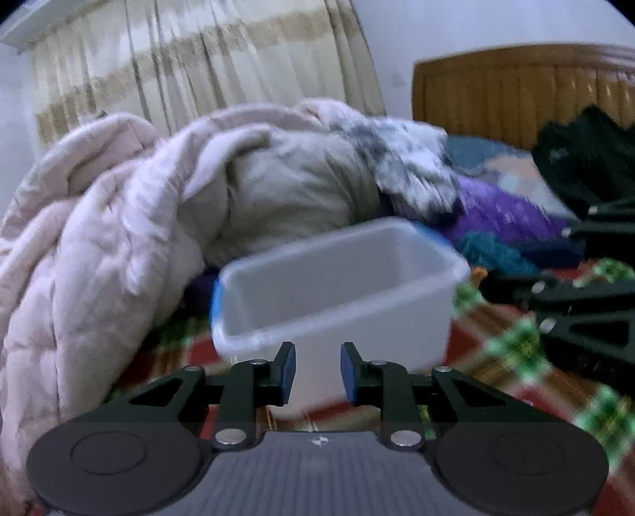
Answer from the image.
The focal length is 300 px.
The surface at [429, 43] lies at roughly 115.2 centimeters from the camera.
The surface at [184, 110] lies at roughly 149.6 centimeters from the camera.
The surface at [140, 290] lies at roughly 40.8 centimeters from the camera.
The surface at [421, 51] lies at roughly 124.0 centimeters from the camera.
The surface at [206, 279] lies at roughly 54.1 centimeters from the camera.
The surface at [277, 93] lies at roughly 161.4 centimeters from the camera.
